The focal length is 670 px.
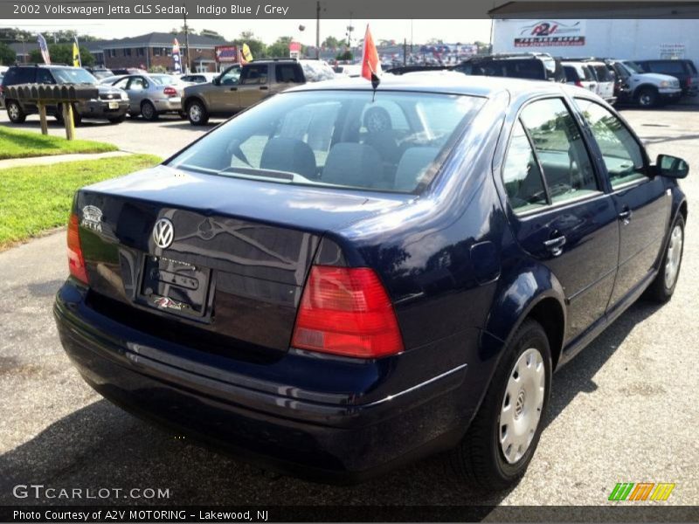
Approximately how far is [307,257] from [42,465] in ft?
5.60

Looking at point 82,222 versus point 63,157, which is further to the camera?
point 63,157

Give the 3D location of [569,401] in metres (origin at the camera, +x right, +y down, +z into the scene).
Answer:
(1.17, 0.74, 3.58)

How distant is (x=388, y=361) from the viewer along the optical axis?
2.15 metres

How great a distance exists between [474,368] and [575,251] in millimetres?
1000

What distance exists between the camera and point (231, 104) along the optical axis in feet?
63.5

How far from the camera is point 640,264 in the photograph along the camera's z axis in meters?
4.20

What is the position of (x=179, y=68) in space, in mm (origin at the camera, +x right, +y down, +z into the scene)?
(-11453, -13043, 45375)

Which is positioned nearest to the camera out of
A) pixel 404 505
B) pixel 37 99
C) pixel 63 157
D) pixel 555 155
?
pixel 404 505

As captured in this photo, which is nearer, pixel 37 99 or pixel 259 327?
pixel 259 327

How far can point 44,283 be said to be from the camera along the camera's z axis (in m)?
5.36

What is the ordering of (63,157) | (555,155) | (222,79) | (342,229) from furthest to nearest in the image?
(222,79) → (63,157) → (555,155) → (342,229)

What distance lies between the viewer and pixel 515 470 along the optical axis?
9.27 ft

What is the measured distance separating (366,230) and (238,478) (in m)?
1.35

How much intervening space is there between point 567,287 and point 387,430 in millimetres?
1330

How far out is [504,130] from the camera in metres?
2.87

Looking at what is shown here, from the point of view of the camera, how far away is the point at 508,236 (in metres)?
2.64

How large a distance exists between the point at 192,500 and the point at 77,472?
56cm

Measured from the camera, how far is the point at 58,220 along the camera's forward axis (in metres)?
7.10

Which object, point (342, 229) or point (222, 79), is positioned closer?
point (342, 229)

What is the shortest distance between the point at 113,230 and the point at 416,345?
50.3 inches

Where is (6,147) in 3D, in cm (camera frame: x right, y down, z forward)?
(-626, -210, 1228)

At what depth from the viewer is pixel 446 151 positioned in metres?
2.72
